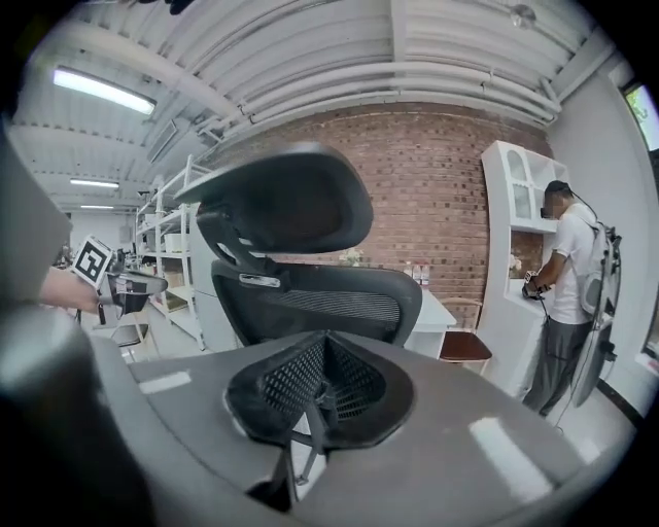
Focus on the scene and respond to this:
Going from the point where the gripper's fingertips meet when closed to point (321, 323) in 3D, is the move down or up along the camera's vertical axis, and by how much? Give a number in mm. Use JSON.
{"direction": "down", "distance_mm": 86}

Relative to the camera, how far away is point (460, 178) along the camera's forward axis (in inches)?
41.20

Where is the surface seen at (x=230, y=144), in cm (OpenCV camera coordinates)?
(-147.3, -167.8, 180.9)

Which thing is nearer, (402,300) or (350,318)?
(402,300)

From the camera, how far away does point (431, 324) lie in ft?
2.236

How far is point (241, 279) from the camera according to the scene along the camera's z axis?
0.264m

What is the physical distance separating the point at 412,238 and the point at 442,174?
650 mm

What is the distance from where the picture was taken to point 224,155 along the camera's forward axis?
6.093 ft

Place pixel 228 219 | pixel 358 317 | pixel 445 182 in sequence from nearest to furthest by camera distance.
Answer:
pixel 228 219
pixel 358 317
pixel 445 182

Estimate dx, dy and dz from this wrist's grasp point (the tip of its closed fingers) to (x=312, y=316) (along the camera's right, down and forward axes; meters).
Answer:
(-0.025, 0.070, 0.196)

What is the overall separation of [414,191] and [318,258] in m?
1.068

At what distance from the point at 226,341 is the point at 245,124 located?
238.8cm

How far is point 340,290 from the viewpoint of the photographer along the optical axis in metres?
0.248

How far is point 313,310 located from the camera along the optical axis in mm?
292

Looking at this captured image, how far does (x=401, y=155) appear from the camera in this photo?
1192 millimetres

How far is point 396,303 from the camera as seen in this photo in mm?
231

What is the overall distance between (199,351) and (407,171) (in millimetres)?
2882

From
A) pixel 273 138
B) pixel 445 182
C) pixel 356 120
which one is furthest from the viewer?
pixel 273 138

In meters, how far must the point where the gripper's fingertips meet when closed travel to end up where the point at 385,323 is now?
0.198

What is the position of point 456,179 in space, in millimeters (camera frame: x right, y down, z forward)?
(1135, -677, 1060)

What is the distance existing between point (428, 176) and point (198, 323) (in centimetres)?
270.3

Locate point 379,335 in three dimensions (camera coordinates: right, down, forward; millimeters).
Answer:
(99, 152, 273)

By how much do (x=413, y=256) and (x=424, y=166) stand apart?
0.822 meters

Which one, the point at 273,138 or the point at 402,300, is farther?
the point at 273,138

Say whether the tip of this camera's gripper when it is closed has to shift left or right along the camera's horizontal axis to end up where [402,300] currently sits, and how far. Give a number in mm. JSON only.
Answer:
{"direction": "right", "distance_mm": 123}

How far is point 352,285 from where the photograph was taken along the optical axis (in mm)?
237

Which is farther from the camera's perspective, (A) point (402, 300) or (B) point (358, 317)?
(B) point (358, 317)
